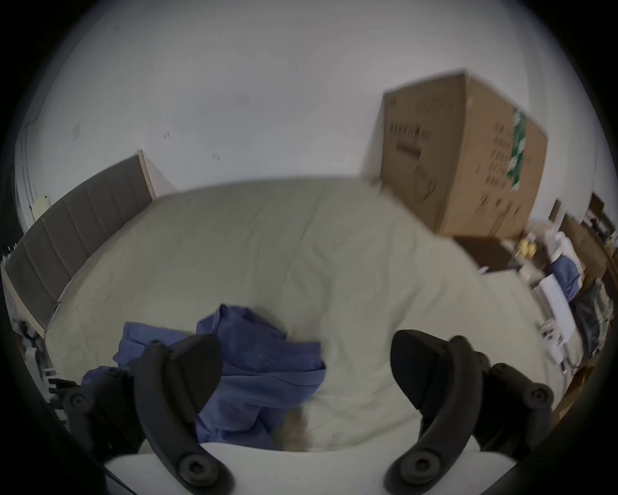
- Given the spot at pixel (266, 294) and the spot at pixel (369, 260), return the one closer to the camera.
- the spot at pixel (266, 294)
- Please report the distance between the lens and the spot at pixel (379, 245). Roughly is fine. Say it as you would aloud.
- forty-two centimetres
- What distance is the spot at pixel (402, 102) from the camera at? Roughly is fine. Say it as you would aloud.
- fifty centimetres
